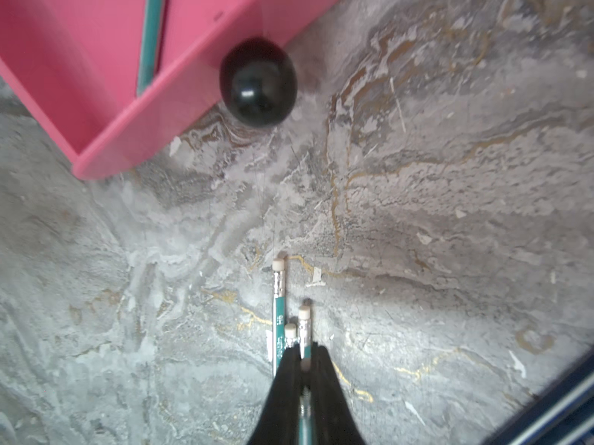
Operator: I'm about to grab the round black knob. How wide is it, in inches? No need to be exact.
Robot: 1
